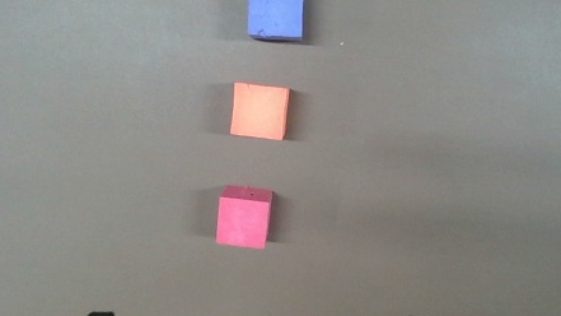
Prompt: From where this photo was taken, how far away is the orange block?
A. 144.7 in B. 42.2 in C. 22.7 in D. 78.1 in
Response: C.

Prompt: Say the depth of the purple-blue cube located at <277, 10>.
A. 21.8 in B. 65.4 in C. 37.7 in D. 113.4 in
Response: A.

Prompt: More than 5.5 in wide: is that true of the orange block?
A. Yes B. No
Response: B.

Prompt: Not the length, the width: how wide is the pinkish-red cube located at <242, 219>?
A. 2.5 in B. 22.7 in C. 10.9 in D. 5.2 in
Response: A.

